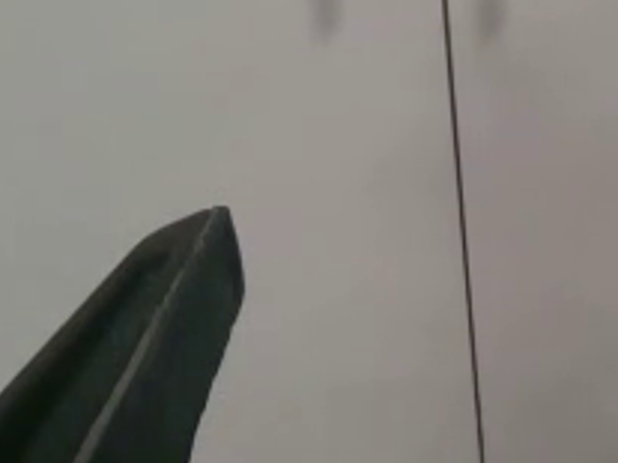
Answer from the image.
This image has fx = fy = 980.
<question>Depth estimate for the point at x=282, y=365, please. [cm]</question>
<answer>approximately 64.5 cm</answer>
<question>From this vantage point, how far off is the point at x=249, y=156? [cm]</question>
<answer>approximately 54.6 cm</answer>
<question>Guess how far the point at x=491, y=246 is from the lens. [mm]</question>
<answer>approximately 554 mm</answer>
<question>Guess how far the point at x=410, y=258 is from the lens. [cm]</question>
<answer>approximately 57.0 cm</answer>
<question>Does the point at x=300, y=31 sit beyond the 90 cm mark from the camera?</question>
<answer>no</answer>
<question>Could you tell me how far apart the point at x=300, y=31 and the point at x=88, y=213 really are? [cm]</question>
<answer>approximately 17.5 cm</answer>
